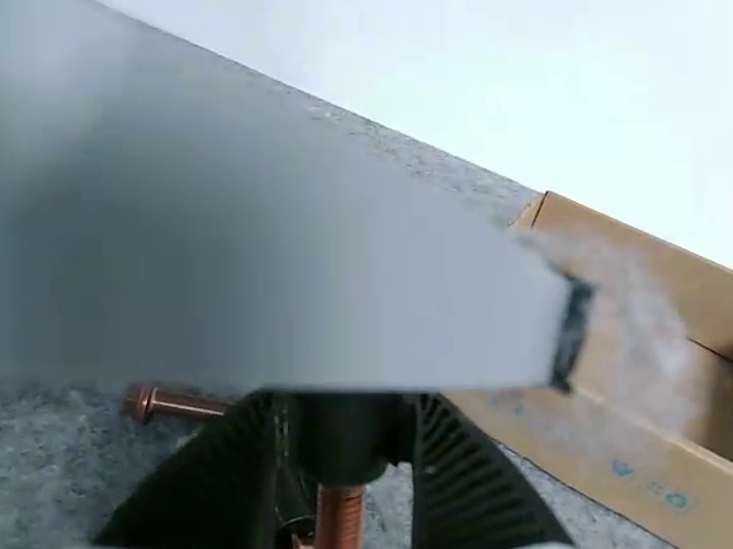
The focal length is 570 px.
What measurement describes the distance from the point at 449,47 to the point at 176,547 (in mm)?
428

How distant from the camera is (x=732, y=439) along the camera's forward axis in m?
0.280

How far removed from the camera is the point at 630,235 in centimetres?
32.4

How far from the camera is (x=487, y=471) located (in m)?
0.094

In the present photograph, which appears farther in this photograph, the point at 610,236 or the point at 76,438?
the point at 610,236

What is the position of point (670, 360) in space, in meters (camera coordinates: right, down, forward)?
(0.170, 0.048, 0.318)

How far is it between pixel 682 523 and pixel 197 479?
20.9 cm

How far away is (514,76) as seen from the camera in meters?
0.425

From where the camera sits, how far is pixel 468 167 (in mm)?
464

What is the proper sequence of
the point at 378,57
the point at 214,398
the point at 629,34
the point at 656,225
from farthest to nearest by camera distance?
the point at 378,57, the point at 656,225, the point at 629,34, the point at 214,398

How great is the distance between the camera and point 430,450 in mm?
98

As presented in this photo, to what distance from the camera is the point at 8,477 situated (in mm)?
202

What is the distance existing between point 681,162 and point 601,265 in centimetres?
12.2

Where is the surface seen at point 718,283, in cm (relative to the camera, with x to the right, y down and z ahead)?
(19.3, 0.5, 31.0)

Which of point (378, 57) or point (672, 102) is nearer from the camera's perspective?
point (672, 102)

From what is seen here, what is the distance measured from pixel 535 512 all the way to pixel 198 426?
0.176 meters

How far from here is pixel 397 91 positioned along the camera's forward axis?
0.476 m

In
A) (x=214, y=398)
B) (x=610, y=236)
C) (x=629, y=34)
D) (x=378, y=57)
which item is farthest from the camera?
(x=378, y=57)

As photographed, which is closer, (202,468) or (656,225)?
(202,468)

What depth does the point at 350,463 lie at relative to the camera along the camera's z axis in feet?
0.337

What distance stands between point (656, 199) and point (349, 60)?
268 mm

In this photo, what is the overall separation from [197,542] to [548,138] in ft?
1.367

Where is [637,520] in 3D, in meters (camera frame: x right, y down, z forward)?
(0.110, 0.100, 0.230)
